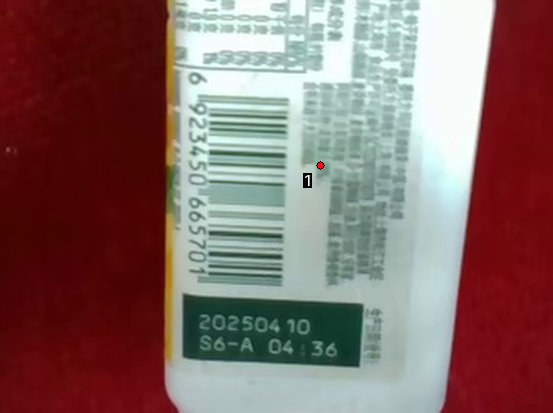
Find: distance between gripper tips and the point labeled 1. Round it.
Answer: roughly 0.03 metres
